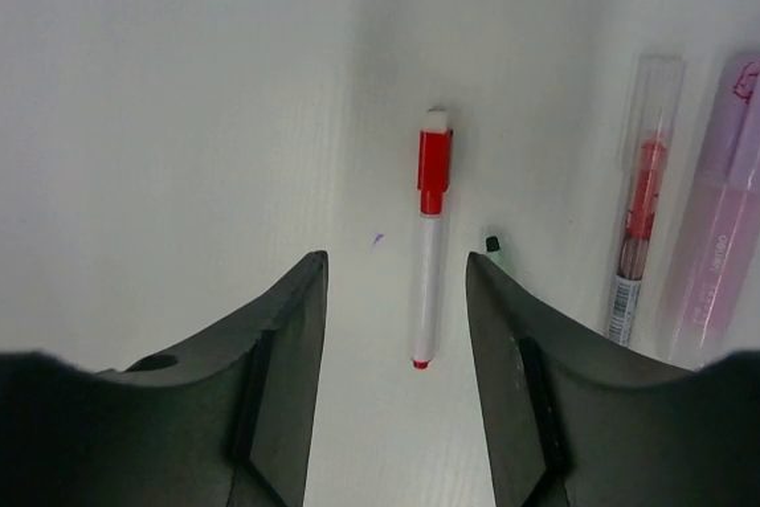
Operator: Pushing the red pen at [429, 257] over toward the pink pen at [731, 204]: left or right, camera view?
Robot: Right.
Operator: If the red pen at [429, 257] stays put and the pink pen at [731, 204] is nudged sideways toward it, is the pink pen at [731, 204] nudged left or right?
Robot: Left.
